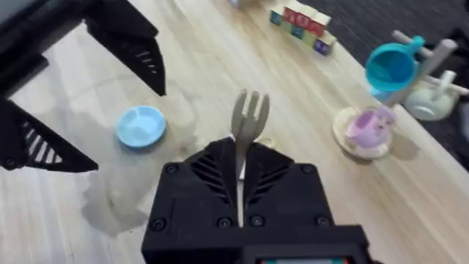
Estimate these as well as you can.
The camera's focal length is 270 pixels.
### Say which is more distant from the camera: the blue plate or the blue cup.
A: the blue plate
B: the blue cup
A

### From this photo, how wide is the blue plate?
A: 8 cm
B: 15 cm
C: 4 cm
A

